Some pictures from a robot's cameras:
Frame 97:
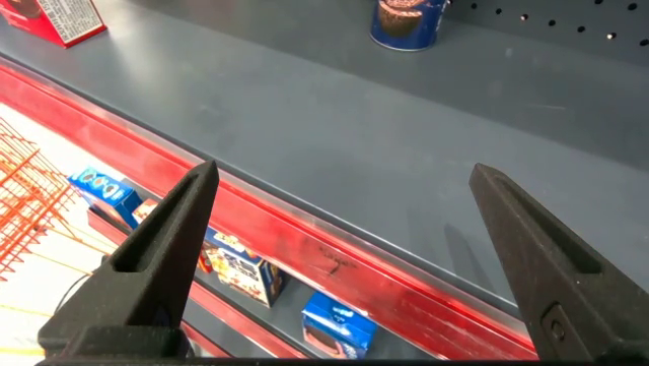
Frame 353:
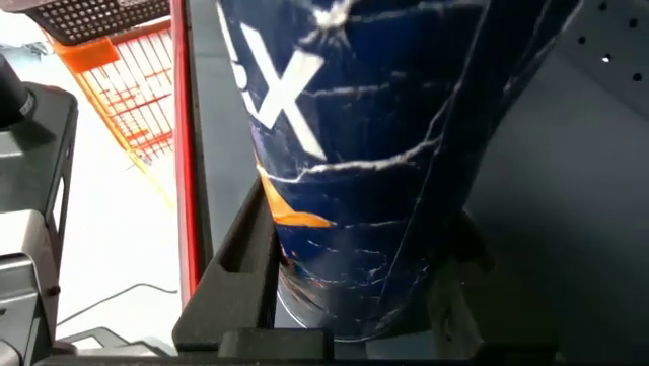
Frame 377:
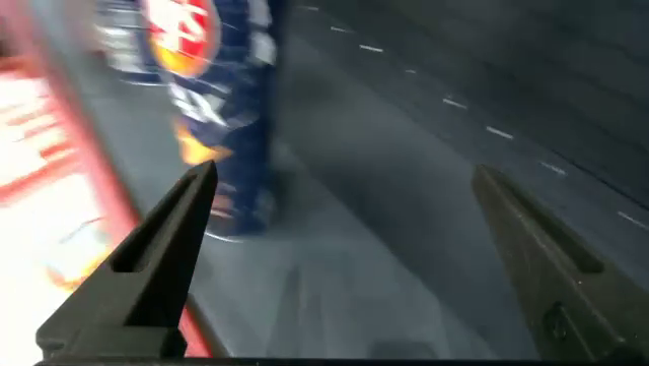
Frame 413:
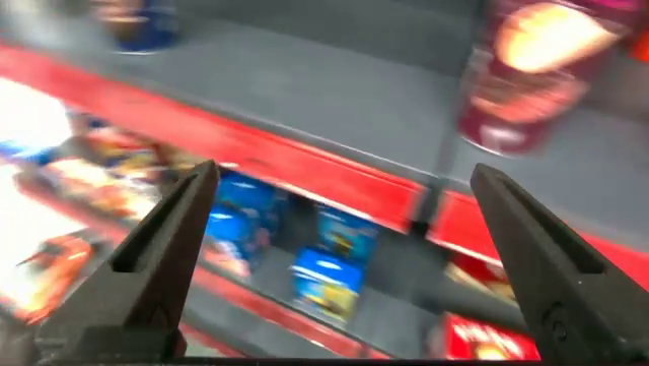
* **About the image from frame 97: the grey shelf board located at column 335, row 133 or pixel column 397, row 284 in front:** Pixel column 397, row 284
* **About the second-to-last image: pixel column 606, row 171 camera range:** 0.291m
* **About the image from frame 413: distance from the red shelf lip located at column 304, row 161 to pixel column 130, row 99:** 0.183m
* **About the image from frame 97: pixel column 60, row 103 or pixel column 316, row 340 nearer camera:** Pixel column 60, row 103
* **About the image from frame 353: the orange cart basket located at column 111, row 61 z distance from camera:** 0.572m
